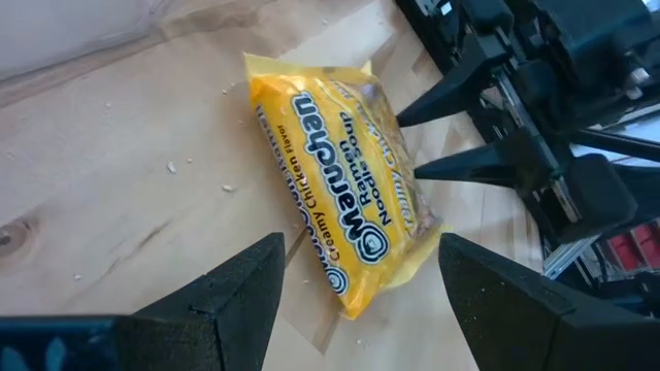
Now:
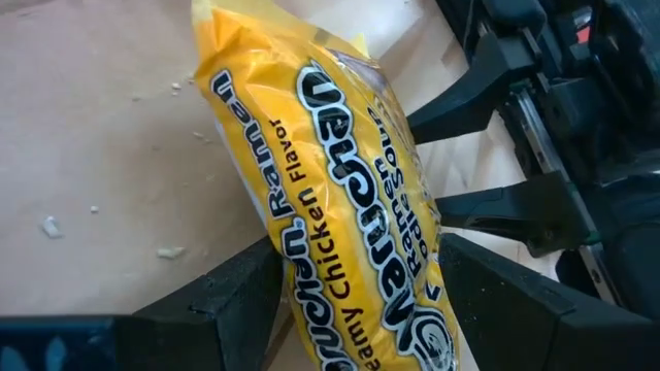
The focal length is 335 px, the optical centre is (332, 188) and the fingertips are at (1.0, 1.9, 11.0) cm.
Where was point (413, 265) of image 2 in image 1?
[363, 199]
